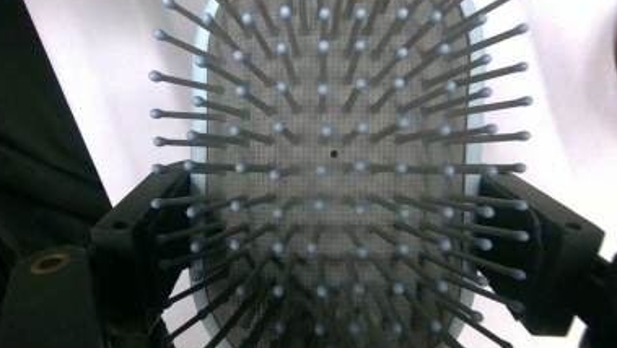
distance between the hairbrush at [323, 152] and point [583, 306] (cm) = 6.0
closest between the hairbrush at [323, 152] and point [65, 39] = hairbrush at [323, 152]
nearer the camera, point [559, 17] or point [583, 306] = point [583, 306]
point [559, 17] distance from point [578, 275] (cm) = 15.4
point [593, 28] vs point [578, 275] nearer camera = point [578, 275]
depth of point [222, 215] (cm) = 8.3
point [593, 28] → point [337, 139] length (cm) = 16.8
